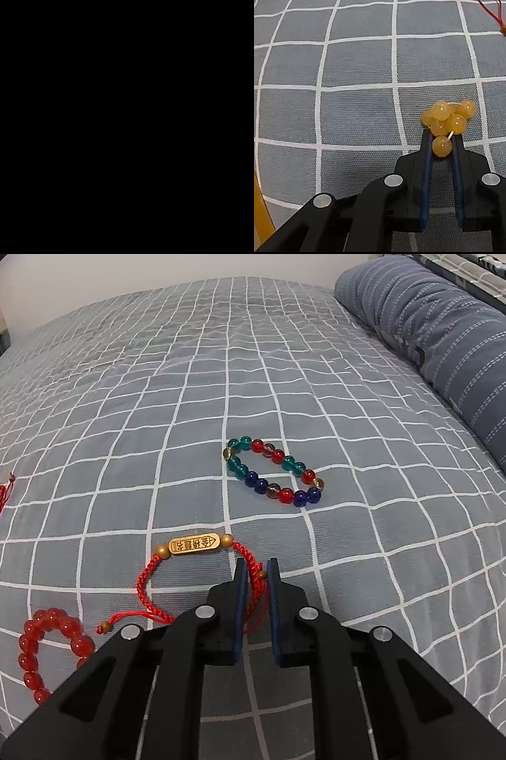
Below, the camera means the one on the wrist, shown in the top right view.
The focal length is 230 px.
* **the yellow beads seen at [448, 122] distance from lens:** 110 mm.
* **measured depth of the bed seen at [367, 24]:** 152 mm.
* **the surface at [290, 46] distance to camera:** 156 mm.
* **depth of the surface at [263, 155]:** 134 mm.
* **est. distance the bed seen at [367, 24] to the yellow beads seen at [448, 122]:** 93 mm.
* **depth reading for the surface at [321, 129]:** 132 mm.
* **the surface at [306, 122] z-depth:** 135 mm.
